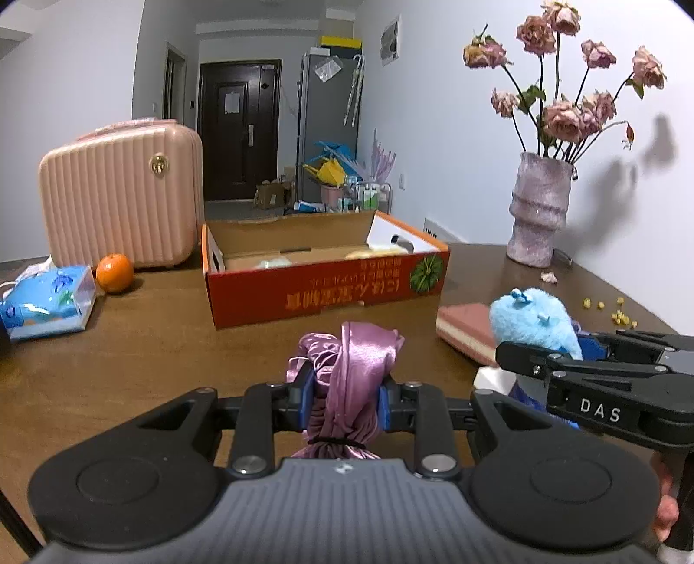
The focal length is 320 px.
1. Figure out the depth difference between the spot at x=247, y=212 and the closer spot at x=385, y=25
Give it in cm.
It's 201.4cm deeper.
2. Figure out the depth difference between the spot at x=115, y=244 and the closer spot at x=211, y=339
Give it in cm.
It's 9.7cm deeper.
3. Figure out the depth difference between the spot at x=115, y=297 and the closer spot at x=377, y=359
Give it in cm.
It's 27.4cm deeper.
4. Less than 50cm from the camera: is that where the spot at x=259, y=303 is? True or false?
true
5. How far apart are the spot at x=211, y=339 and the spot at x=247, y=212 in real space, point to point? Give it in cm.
~384.0cm
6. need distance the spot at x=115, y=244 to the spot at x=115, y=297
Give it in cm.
I'd say 10.2cm.
